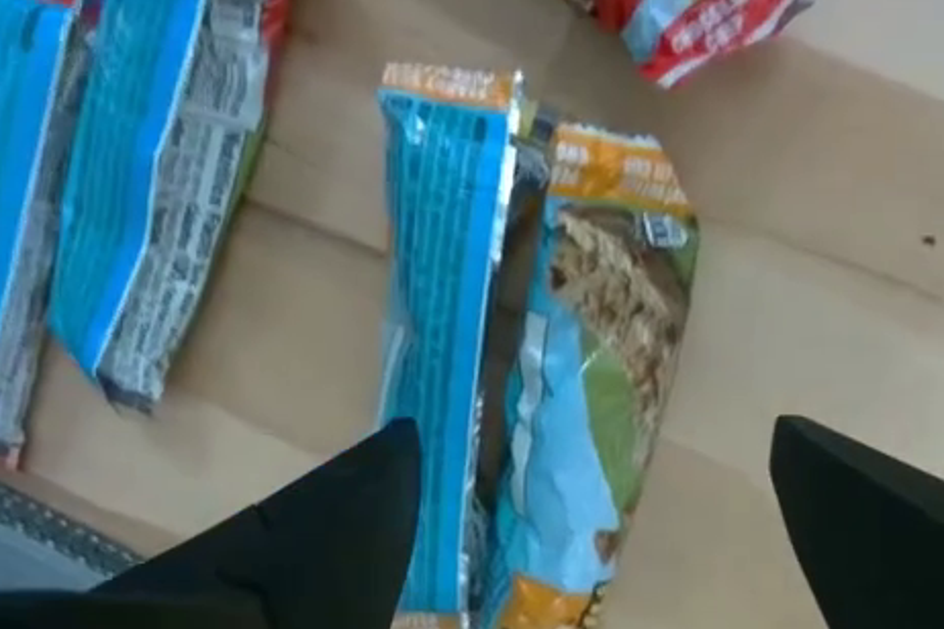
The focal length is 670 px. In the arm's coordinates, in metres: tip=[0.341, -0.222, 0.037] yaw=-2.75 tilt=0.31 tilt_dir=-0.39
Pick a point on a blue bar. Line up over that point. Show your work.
Blue bar: at (444, 325)
Going straight down, the gripper lands at: (629, 419)
Offset right in the image ≈ -0.035 m
Offset up in the image ≈ 0.019 m
Image right, in the arm's axes = (cos(yaw), sin(yaw)) = (cos(-2.75), sin(-2.75)) = (-0.924, -0.382)
Image up, in the arm's axes = (-sin(yaw), cos(yaw)) = (0.382, -0.924)
Move = offset right × image right + offset up × image up = -0.035 × (-0.924, -0.382) + 0.019 × (0.382, -0.924) = (0.040, -0.004) m
Goal = tip + move = (0.341, -0.222) + (0.040, -0.004) = (0.381, -0.226) m
Distance to move = √(0.040² + (-0.004)²) = 0.040 m
Lined up already (within 0.02 m)? 0.040 ≥ 0.02, so no
